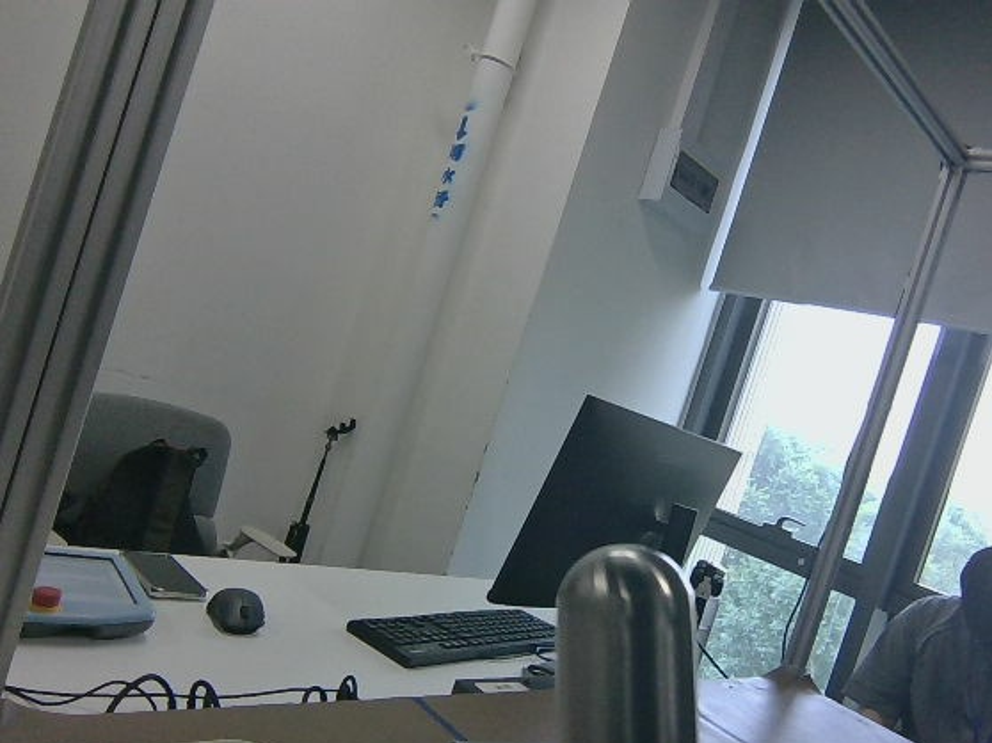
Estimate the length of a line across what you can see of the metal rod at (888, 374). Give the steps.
Actual size ≈ 88.9 cm
Endpoints: (791, 673), (956, 167)
Size in pixels = sqrt((956 - 791)^2 + (673 - 167)^2) = 532 px
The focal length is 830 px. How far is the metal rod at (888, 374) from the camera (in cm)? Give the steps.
Depth = focal length * actual size / size in pixels = 830 * 88.9 / 532 = 138.7 cm
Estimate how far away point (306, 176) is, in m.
2.667
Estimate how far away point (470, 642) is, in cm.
133.3
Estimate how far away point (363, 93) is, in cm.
272.4
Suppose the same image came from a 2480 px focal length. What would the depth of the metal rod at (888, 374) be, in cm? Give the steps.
Depth = focal length * actual size / size in pixels = 2480 * 88.9 / 532 = 414.4 cm
